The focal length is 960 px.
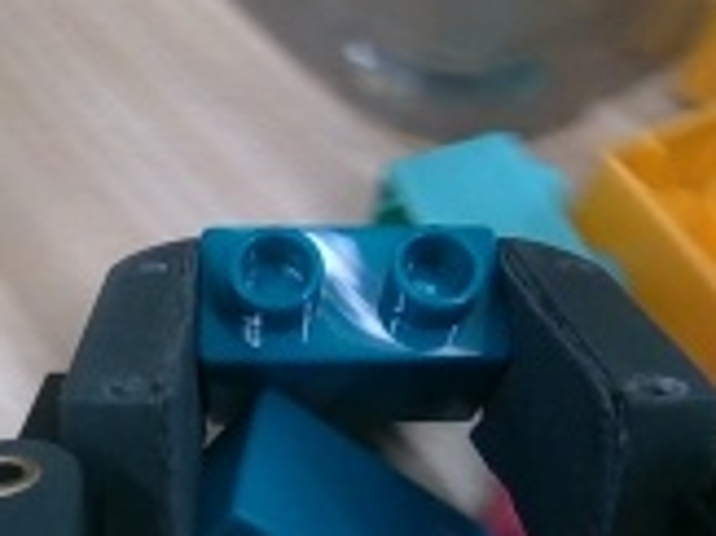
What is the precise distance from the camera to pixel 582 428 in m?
0.077

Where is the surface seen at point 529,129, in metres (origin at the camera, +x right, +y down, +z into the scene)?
(0.027, -0.022, 0.155)

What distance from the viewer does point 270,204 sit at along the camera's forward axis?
142mm

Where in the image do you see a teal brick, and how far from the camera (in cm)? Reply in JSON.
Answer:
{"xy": [472, 191], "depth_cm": 12.9}

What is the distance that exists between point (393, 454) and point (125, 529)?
2.25 inches

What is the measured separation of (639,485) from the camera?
0.073 meters

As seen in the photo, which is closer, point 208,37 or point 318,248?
point 318,248

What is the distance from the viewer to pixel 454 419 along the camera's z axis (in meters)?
0.098

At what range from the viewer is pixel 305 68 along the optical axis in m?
0.157

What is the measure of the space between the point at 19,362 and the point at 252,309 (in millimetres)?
48

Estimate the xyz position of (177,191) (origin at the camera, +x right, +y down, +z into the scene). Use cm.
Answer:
(-2.7, -1.1, 14.1)

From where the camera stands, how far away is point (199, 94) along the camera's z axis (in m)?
0.151

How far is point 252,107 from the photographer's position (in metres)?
0.151

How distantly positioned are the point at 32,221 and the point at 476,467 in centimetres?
7.1

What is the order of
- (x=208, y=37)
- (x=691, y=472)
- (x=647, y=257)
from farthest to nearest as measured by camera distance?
(x=208, y=37)
(x=647, y=257)
(x=691, y=472)

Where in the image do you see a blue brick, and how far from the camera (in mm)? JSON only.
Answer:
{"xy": [349, 309], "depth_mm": 93}

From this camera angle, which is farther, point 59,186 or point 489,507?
point 59,186

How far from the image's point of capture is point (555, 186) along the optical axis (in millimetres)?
132
